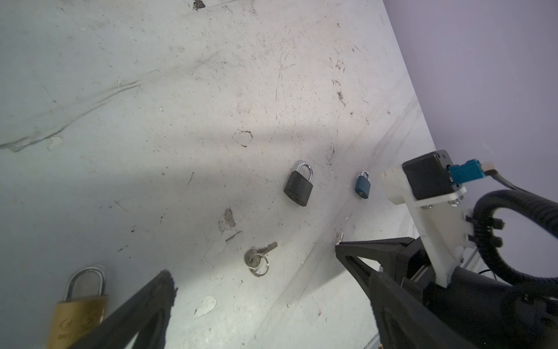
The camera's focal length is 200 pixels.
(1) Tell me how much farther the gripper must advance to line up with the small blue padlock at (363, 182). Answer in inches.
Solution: 8.0
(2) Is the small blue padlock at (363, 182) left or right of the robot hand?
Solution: right
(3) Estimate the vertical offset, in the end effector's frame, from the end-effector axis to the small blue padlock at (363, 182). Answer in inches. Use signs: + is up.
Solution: -2.5
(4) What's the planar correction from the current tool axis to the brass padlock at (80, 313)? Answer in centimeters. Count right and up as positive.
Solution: [-12.0, -4.1]
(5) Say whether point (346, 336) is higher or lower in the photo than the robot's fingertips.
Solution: lower
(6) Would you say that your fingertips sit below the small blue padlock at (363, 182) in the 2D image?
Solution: yes
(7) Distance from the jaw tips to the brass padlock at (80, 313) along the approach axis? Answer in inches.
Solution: 0.5
